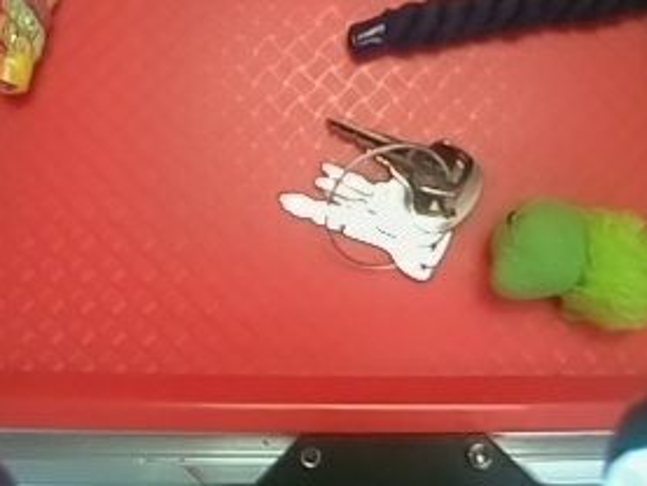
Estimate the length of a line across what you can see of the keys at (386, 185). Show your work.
Physical span ≈ 4.2 cm
Opposite edges: (352, 245), (410, 144)
Apparent span = √((410 − 352)² + (245 − 144)²) = 116 px
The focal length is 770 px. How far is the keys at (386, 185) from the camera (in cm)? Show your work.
Depth = focal length × physical span ÷ apparent span = 770 × 4.2 ÷ 116 = 27.9 cm
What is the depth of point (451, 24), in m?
0.271
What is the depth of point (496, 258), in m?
0.259
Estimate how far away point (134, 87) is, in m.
0.285
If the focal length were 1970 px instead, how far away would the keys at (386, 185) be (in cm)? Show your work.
Depth = focal length × physical span ÷ apparent span = 1970 × 4.2 ÷ 116 = 71.3 cm
